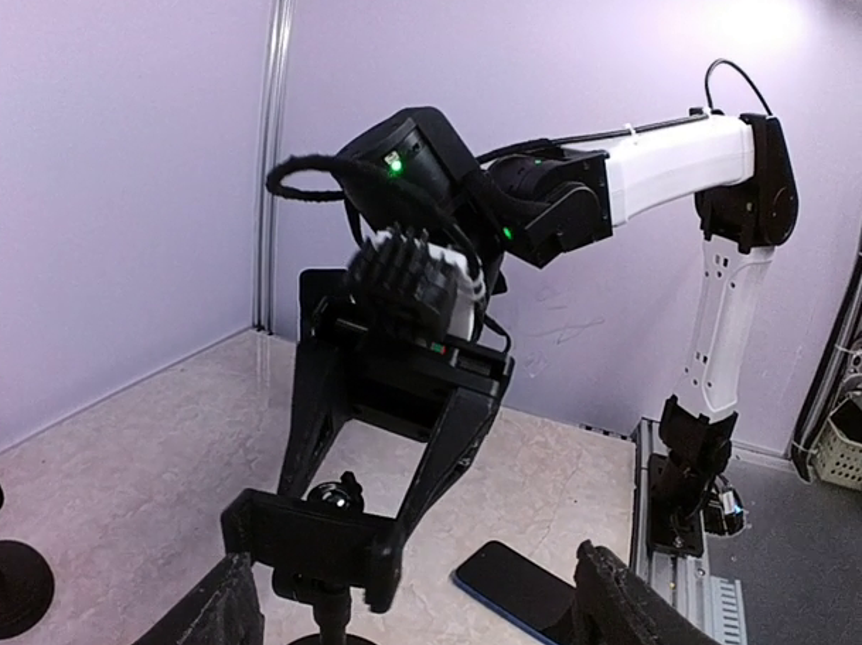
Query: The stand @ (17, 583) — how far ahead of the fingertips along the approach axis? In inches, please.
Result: It's 5 in.
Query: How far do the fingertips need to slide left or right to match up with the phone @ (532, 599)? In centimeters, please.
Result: 11 cm right to line up with the phone @ (532, 599).
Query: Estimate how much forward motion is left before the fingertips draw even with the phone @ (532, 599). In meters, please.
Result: About 0.19 m.
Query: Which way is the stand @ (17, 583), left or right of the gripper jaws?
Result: The answer is left.
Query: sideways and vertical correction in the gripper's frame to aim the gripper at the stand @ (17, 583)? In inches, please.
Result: To center the stand @ (17, 583) on the tool axis, the gripper moves 14 in left and 10 in down.
